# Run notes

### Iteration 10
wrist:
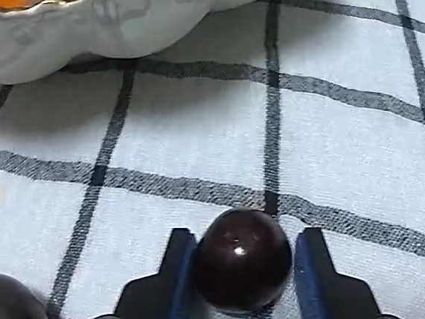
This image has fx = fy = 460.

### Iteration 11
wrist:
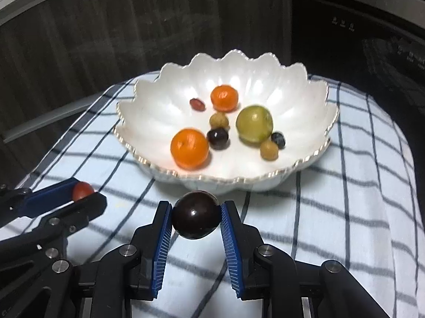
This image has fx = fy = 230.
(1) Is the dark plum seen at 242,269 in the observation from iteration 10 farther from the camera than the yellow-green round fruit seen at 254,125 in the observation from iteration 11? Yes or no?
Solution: No
